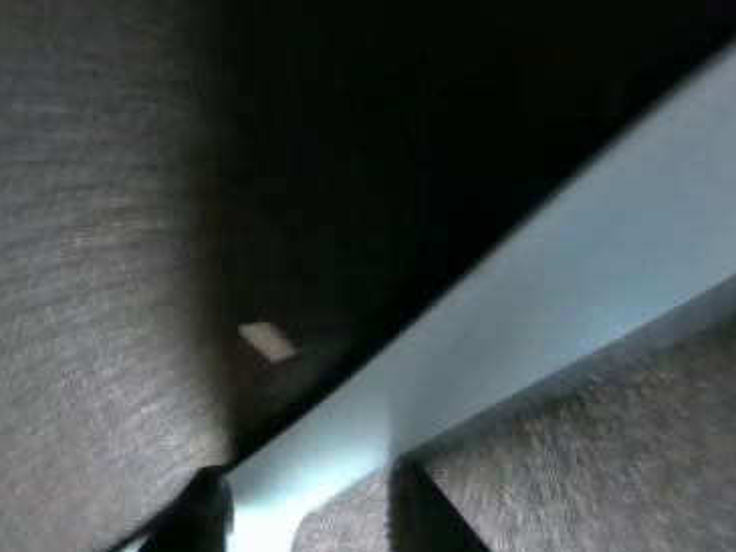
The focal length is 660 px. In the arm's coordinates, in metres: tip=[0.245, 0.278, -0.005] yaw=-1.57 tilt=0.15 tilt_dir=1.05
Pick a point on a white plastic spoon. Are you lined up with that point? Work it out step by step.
White plastic spoon: pixel (561, 303)
Spot straight below the gripper: (316, 494)
Error right in the image ≈ 0.033 m
Error up in the image ≈ 0.032 m
Image right, in the arm's axes = (cos(yaw), sin(yaw)) = (cos(-1.57), sin(-1.57)) = (0.001, -1.000)
Image up, in the arm's axes = (-sin(yaw), cos(yaw)) = (1.000, 0.001)
Move = error right × image right + error up × image up = 0.033 × (0.001, -1.000) + 0.032 × (1.000, 0.001) = (0.032, -0.033) m
New position = tip + move = (0.245, 0.278) + (0.032, -0.033) = (0.277, 0.245) m
Distance to move = √(0.032² + (-0.033)²) = 0.046 m
Lined up (within 0.02 m)? 0.046 ≥ 0.02, so no
